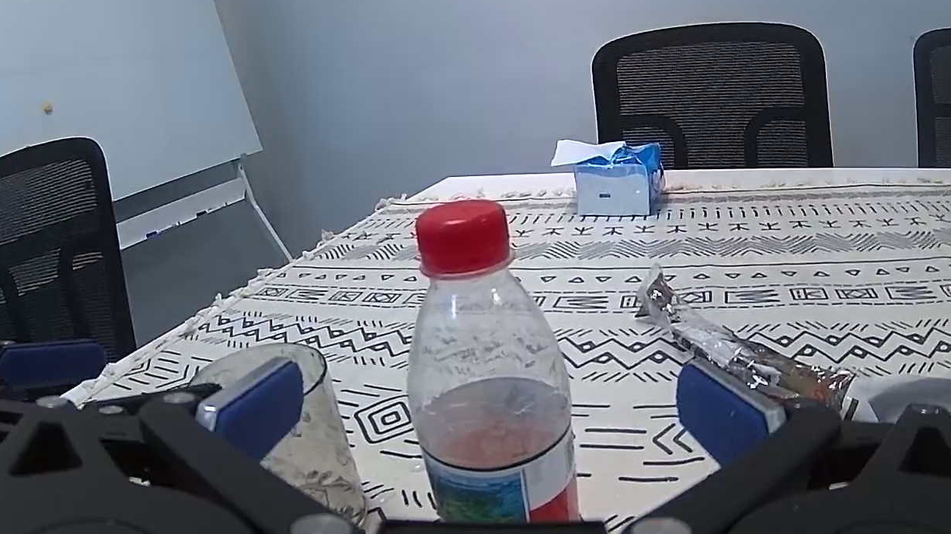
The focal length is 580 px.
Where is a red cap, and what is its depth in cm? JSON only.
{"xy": [464, 236], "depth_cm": 19.3}
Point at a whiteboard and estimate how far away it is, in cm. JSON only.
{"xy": [114, 40], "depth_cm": 161.1}
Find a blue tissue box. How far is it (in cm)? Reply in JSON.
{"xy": [623, 184], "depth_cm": 76.2}
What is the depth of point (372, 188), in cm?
215.8
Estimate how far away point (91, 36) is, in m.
1.53
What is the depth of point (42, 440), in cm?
6.6
